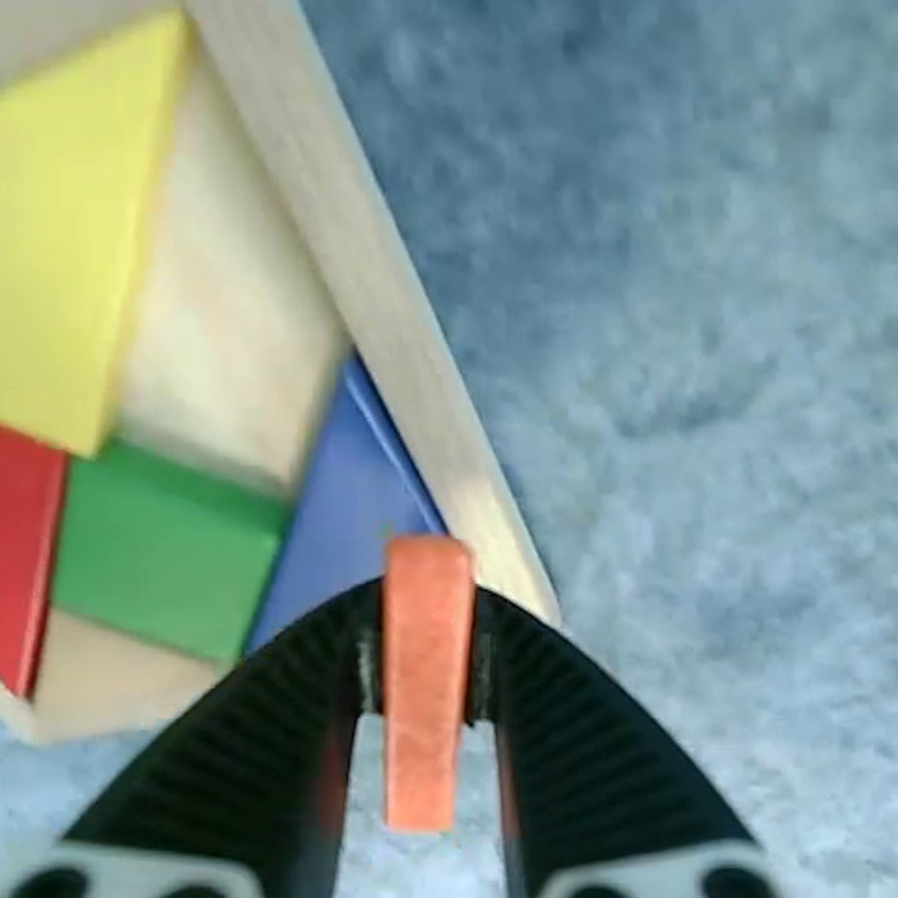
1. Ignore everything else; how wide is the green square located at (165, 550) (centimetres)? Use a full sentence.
The breadth of the green square located at (165, 550) is about 3.5 centimetres.
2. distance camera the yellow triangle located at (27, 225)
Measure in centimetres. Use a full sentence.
The camera sees the yellow triangle located at (27, 225) at a depth of 11.5 centimetres.
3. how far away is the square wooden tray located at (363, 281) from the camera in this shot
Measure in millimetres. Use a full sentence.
In camera coordinates, the square wooden tray located at (363, 281) has a depth of 115 millimetres.
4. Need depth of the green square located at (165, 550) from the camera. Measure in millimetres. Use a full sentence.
In camera coordinates, the green square located at (165, 550) has a depth of 144 millimetres.
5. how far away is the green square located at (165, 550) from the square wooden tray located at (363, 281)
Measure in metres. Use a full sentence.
Going straight from the square wooden tray located at (363, 281) to the green square located at (165, 550) covers 0.062 metres.
